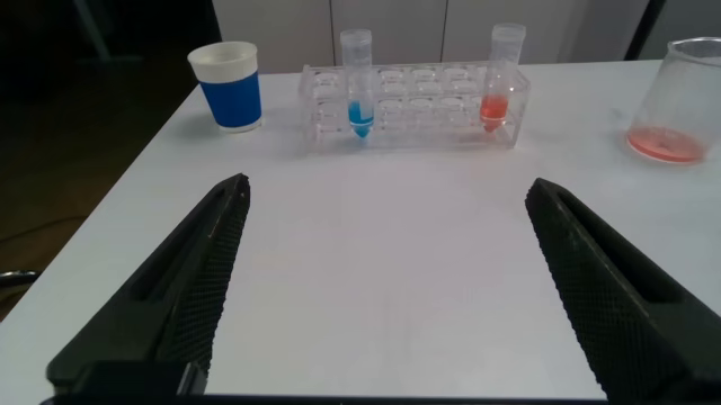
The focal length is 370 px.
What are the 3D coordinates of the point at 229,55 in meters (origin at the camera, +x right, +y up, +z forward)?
(-0.154, 0.180, 0.447)

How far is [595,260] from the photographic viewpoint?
83 mm

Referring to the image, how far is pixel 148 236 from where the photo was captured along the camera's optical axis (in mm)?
332

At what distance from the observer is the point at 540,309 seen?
25.9 centimetres

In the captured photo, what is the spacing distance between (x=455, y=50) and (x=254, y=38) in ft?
2.269

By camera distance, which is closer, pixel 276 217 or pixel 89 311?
pixel 89 311

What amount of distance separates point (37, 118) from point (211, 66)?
8.348 feet

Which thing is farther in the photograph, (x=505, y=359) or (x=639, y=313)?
(x=505, y=359)

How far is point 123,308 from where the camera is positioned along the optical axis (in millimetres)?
70

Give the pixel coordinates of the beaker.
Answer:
(676,101)

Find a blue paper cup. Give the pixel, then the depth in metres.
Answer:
[229,86], 0.418 metres

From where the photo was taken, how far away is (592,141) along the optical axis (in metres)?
0.418

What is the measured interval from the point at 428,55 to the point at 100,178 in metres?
1.580

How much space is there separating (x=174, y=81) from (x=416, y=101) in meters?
2.580

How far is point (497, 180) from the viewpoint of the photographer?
371mm

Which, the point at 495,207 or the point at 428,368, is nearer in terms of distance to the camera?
the point at 428,368

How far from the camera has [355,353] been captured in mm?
241

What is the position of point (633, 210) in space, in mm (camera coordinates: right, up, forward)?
(257, -9, 330)

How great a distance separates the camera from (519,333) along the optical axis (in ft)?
0.809
